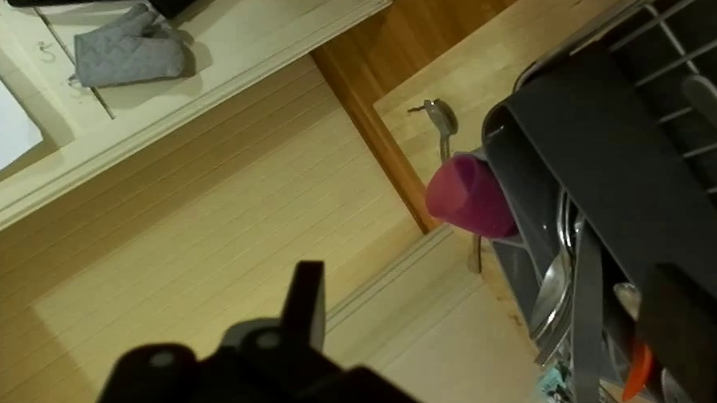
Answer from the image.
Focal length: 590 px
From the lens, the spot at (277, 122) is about 116.6 in away.
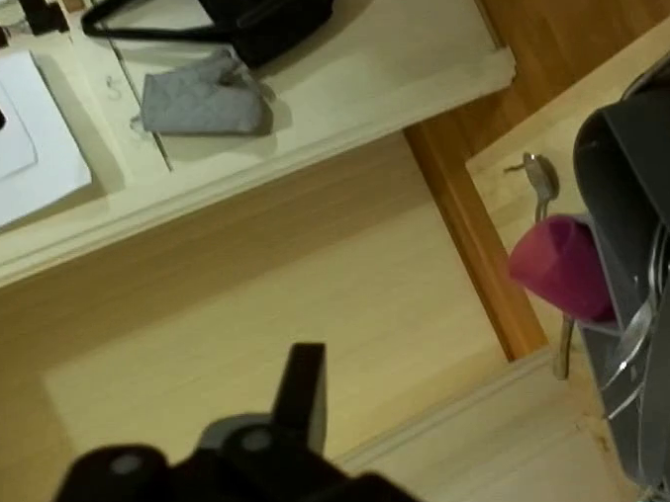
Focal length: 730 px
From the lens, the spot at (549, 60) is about 84.3 in away.
